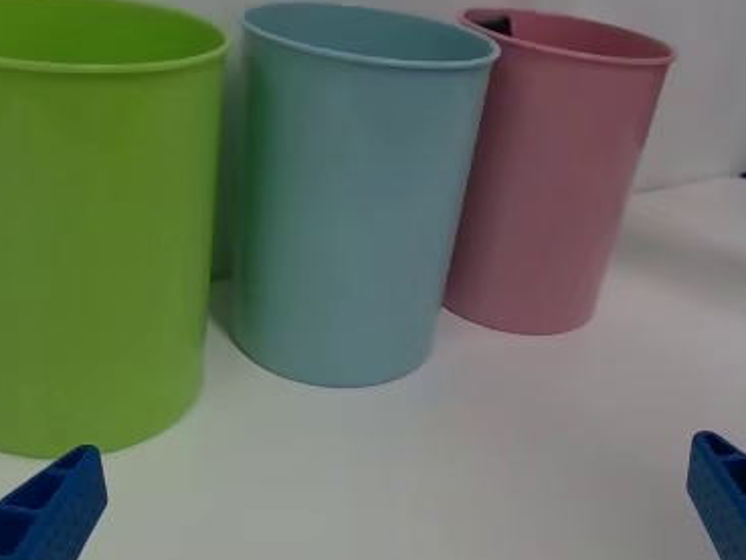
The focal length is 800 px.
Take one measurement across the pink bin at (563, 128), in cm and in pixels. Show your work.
Real span ≈ 26.0 cm
Edges: (550, 332), (569, 17)
Apparent span = √((569 - 550)² + (332 - 17)²) = 316 px
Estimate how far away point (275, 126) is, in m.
0.461
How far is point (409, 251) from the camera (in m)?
0.490
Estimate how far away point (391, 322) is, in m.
0.509
